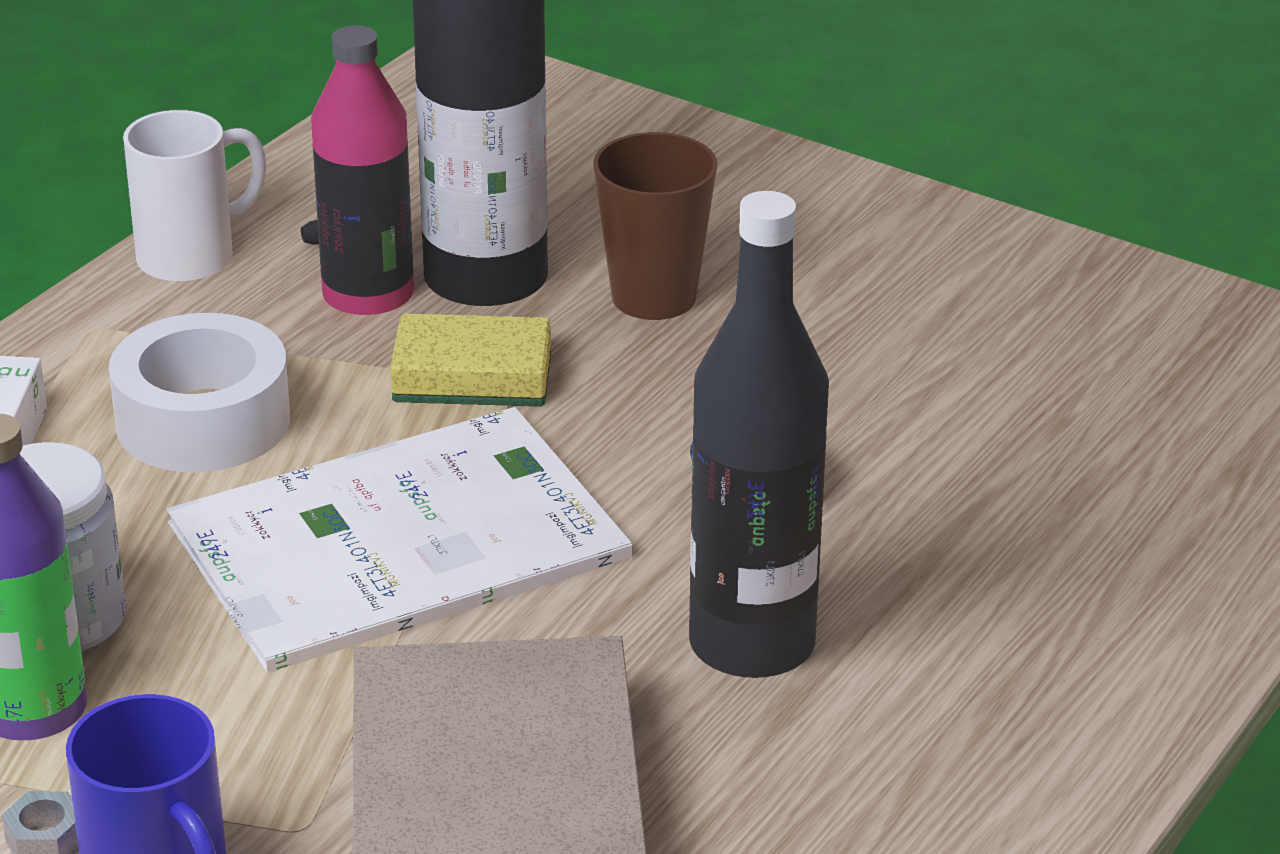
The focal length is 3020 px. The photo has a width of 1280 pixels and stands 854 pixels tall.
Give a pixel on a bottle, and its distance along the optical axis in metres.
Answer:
[362,182], 2.029 metres

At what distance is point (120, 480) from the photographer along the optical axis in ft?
6.331

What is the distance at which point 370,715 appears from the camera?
5.509 ft

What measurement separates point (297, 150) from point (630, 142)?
31.9 cm

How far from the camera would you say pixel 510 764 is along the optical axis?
1647 mm

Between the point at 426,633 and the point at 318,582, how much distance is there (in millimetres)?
76

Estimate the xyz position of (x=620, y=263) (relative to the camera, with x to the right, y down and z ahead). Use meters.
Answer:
(-0.013, -0.112, 2.066)

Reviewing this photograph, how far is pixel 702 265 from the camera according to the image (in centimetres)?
214.6

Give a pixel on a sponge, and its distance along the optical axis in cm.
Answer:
[471,360], 199.2 cm

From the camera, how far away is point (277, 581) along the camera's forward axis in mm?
1828

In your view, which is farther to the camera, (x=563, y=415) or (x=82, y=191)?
(x=82, y=191)

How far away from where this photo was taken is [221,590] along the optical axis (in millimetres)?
1821

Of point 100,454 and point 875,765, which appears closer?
point 875,765

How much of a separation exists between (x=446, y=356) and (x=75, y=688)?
0.386 metres

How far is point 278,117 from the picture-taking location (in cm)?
353.9

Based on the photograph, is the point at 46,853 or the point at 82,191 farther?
the point at 82,191

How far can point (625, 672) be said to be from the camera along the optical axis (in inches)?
67.38

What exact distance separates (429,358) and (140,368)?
0.189m

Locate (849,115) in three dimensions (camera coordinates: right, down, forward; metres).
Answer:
(0.247, -0.367, 3.552)
